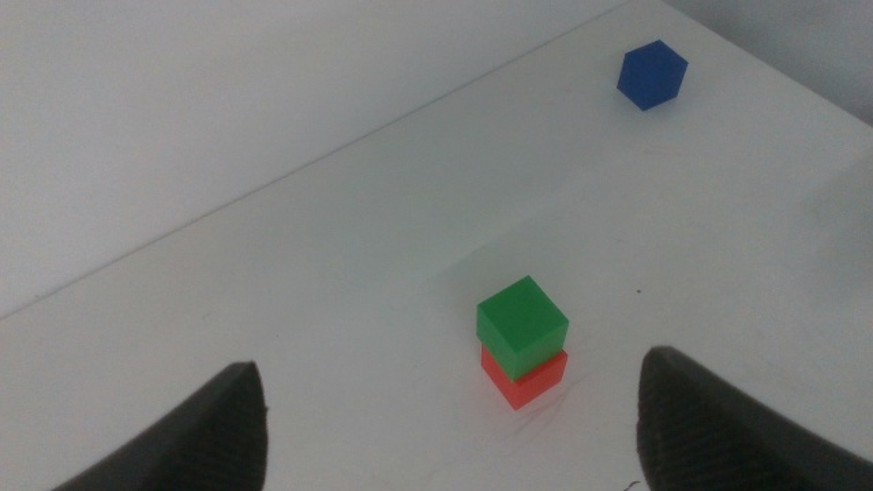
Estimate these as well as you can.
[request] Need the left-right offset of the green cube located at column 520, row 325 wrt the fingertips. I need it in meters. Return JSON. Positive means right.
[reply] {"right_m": 0.057}
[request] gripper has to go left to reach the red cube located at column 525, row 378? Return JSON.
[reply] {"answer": false}
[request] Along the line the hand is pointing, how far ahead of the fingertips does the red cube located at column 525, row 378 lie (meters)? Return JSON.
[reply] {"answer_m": 0.306}
